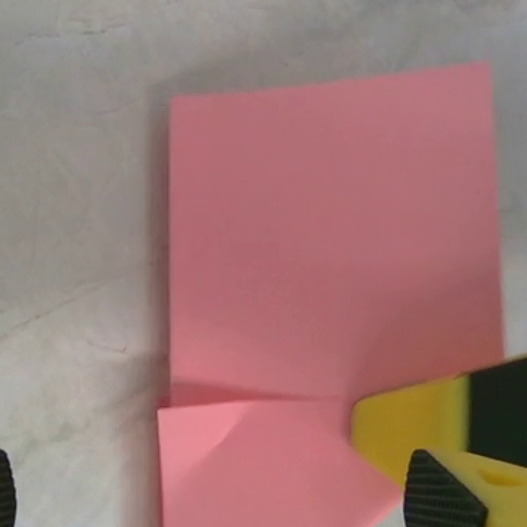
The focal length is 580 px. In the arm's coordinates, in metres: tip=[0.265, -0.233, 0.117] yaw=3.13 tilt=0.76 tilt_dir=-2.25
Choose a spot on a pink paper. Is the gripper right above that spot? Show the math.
Pink paper: pixel (267, 496)
Spot straight below the gripper: (41, 410)
Gap right in the picture ≈ 0.060 m
Gap up in the picture ≈ -0.026 m
Picture right, in the arm's axes = (cos(yaw), sin(yaw)) = (cos(3.13), sin(3.13)) = (-1.000, 0.012)
Picture up, in the arm's axes = (-sin(yaw), cos(yaw)) = (-0.012, -1.000)
Move = gap right × picture right + gap up × picture up = 0.060 × (-1.000, 0.012) + (-0.026) × (-0.012, -1.000) = (-0.060, 0.027) m
Target = tip + move = (0.265, -0.233) + (-0.060, 0.027) = (0.205, -0.206) m
Length of the move = √((-0.060)² + 0.027²) = 0.066 m
Lined up (within 0.02 m)? 0.066 ≥ 0.02, so no
